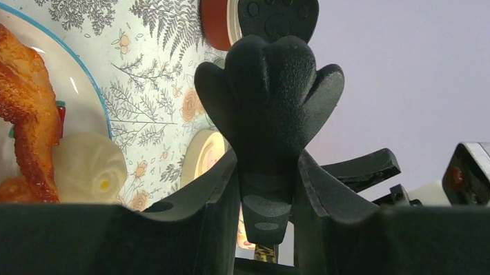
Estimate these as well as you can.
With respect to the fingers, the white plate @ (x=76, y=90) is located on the left.
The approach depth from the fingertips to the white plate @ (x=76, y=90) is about 2.2 inches.
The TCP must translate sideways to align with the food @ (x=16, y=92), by 4.9 inches left.
